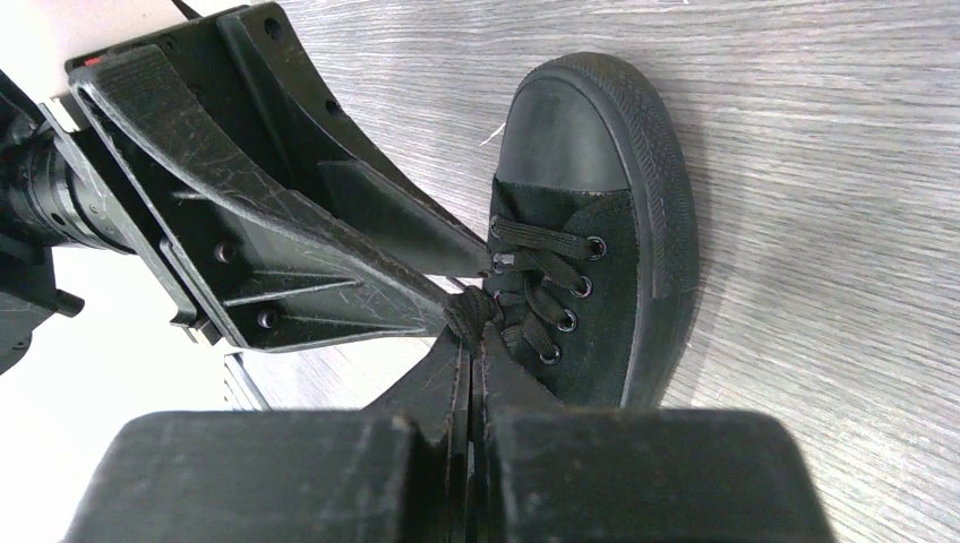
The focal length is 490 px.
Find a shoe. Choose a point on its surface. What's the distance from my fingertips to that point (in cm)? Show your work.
Where the fingertips would meet: at (472, 328), depth ≈ 14.9 cm
Shoe: at (591, 236), depth ≈ 18.2 cm
Forward = object depth − fingertip depth = 18.2 − 14.9 = 3.3 cm
Right of the fingertips ≈ 4.3 cm
Down from the fingertips ≈ -3.0 cm
Distance = √(forward² + right² + down²) = √(3.3² + 4.3² + (-3.0)²) = 6.2 cm
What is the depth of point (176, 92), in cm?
13.3
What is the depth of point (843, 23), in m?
0.15
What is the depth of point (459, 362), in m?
0.10
